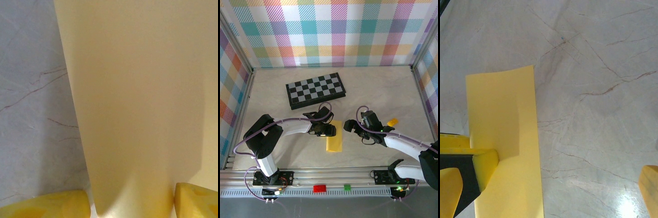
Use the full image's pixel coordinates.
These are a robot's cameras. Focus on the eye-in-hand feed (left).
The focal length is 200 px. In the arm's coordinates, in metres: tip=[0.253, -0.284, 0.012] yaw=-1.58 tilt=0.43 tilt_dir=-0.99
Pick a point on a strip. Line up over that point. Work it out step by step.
Strip: at (152, 98)
Where the gripper would land: (126, 193)
Offset right in the picture ≈ 0.012 m
Offset up in the picture ≈ 0.044 m
Picture right, in the arm's axes = (cos(yaw), sin(yaw)) = (cos(-1.58), sin(-1.58)) = (-0.009, -1.000)
Picture up, in the arm's axes = (-sin(yaw), cos(yaw)) = (1.000, -0.009)
Move = offset right * picture right + offset up * picture up = 0.012 * (-0.009, -1.000) + 0.044 * (1.000, -0.009) = (0.044, -0.012) m
Goal = tip + move = (0.253, -0.284) + (0.044, -0.012) = (0.297, -0.296) m
Distance to move = sqrt(0.044^2 + (-0.012)^2) = 0.046 m
Lined up before the move (within 0.02 m)? 0.046 >= 0.02, so no
